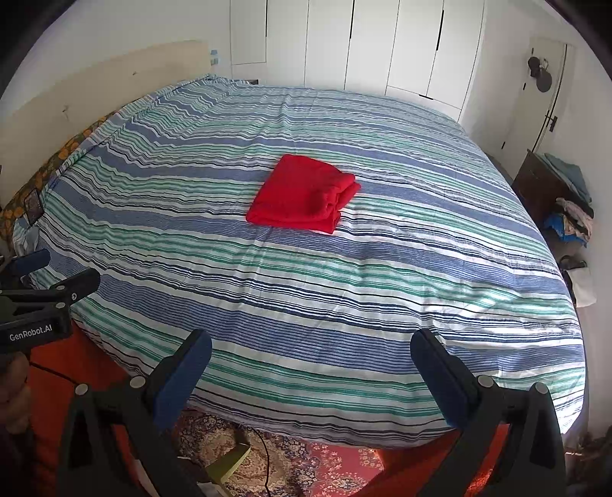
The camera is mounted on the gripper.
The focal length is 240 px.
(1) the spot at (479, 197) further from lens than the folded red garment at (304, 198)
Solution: yes
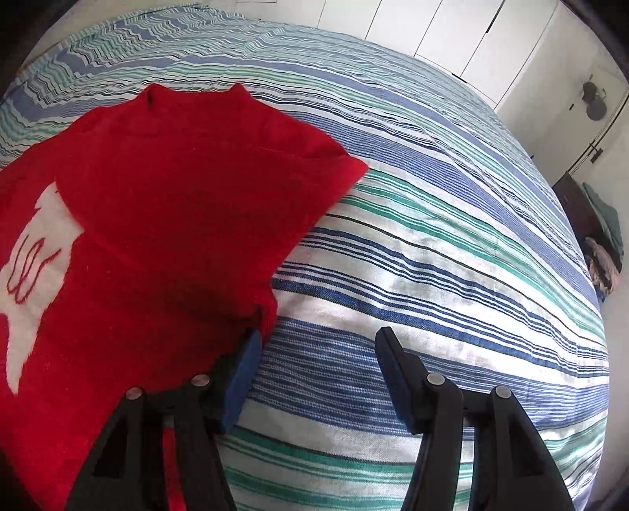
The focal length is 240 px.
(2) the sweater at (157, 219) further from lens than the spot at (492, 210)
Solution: no
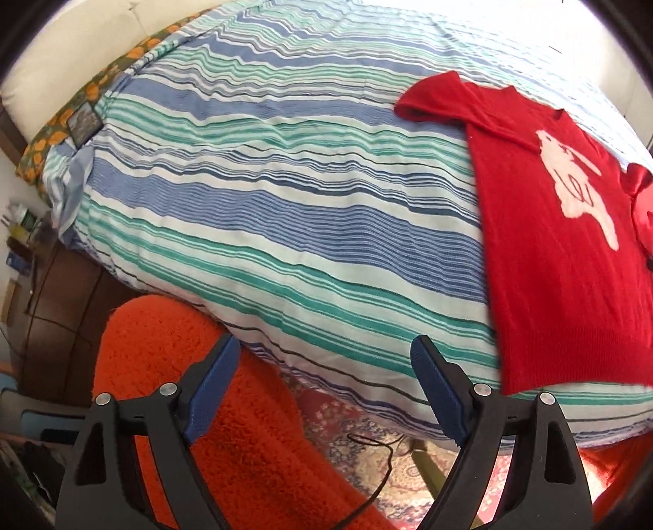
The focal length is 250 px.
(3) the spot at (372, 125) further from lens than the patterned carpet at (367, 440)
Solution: no
